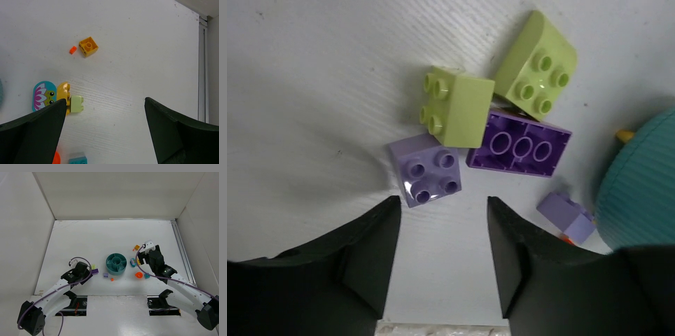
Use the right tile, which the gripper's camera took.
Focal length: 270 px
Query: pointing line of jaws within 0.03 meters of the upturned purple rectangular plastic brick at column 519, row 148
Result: no
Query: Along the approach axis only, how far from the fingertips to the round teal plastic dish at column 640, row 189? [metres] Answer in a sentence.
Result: In the pointing direction, the distance still to close between the jaws and the round teal plastic dish at column 640, row 189 is 0.028 meters.
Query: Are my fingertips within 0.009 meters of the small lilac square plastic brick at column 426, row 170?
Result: no
